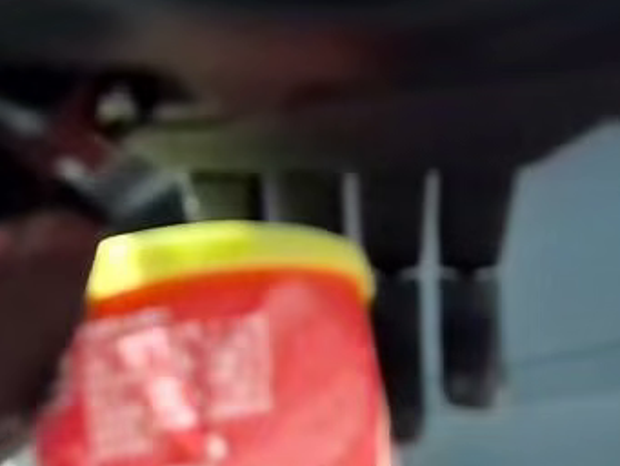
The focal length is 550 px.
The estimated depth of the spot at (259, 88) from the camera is 66 mm.
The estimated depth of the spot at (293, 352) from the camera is 89 mm.
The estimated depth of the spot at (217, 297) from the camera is 89 mm.
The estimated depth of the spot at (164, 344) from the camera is 87 mm.
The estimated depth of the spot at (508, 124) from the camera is 70 mm.
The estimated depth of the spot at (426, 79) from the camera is 63 mm.
